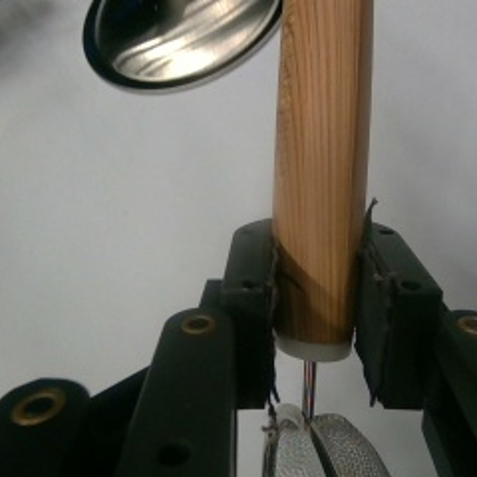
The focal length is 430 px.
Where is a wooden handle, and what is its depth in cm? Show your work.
Location: (326, 24)
Opposite edges: (275, 177), (364, 181)
Apparent size = √((364 − 275)² + (181 − 177)²) = 89 px
Physical size ≈ 2.0 cm
Distance from the camera = focal length × physical size ÷ apparent size = 430 × 2.0 ÷ 89 = 9.7 cm
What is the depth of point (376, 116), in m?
0.214
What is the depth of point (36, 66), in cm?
29.5
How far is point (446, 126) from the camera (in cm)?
20.3
